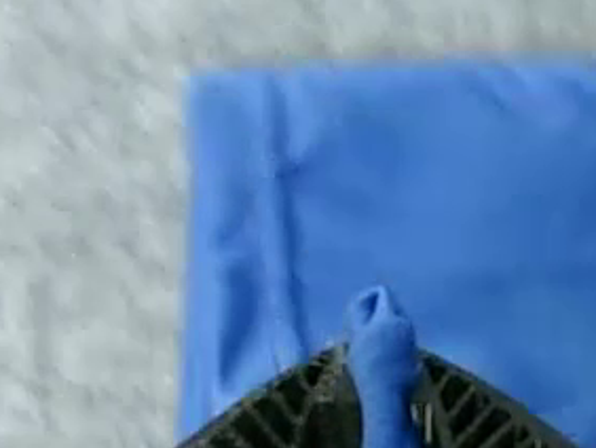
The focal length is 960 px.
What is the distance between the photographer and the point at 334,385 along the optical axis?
0.121 m

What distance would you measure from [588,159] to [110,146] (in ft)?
0.336

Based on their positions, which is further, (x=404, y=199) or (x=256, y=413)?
(x=404, y=199)

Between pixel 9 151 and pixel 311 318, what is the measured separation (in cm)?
7.3

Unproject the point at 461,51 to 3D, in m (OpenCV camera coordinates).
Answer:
(0.035, -0.037, 0.205)

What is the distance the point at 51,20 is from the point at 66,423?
86 mm

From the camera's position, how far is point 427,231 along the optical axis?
0.207 m

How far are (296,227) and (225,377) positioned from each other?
3.6 cm

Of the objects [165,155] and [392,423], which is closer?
[392,423]

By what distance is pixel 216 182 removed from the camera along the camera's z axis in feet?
0.692

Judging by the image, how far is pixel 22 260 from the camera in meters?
0.214

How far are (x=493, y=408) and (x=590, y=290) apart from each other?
3.72 inches

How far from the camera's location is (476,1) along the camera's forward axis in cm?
20.2

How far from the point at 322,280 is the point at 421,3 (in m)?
0.063

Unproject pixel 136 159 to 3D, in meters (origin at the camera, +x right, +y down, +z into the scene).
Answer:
(-0.034, -0.014, 0.211)

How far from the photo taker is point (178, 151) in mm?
211

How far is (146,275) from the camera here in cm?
21.1

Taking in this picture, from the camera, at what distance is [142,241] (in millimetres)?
211

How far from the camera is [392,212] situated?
209mm

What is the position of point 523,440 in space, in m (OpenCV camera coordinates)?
(0.025, 0.024, 0.105)
